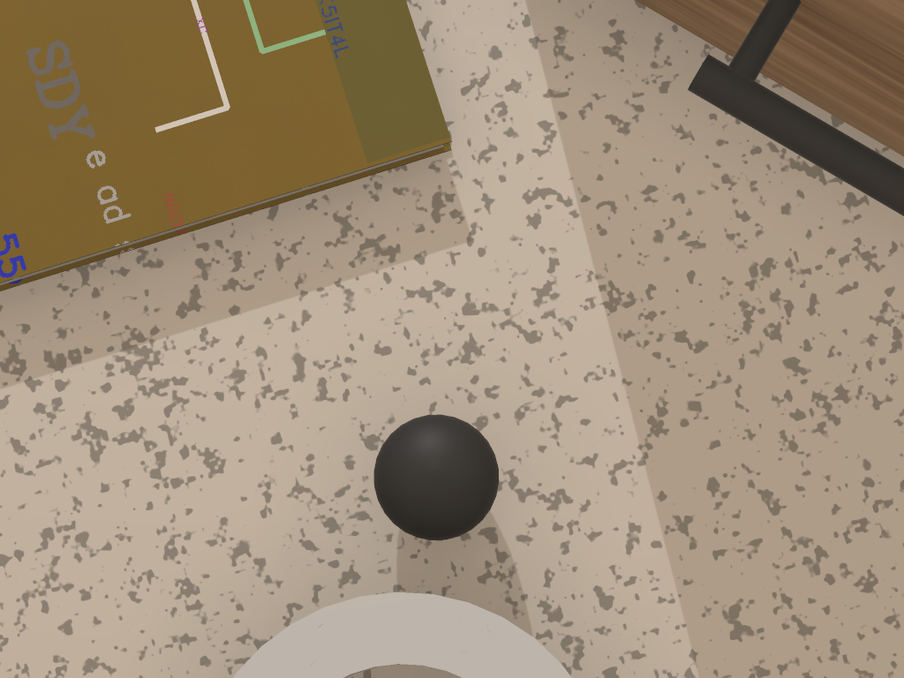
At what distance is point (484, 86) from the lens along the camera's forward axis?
0.752m

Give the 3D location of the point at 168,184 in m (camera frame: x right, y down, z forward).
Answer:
(-0.083, -0.045, 0.735)

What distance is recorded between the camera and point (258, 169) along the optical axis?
73.5cm

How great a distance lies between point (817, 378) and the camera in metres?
0.741

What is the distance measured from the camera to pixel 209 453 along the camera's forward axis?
2.420 ft

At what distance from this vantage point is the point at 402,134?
2.417ft

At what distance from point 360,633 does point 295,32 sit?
18.1 centimetres

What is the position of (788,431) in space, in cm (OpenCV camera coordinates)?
(9.9, 2.7, 73.9)

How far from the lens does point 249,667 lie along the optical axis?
0.682 m

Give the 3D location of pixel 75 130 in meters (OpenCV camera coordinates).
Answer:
(-0.110, -0.061, 0.737)

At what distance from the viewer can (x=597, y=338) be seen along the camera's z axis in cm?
74.2

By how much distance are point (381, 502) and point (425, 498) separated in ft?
0.055

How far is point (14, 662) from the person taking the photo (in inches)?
28.72

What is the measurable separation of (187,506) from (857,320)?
0.204 metres

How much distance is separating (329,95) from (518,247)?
7.1cm

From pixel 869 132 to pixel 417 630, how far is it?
200 millimetres

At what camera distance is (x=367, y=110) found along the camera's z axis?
2.420ft
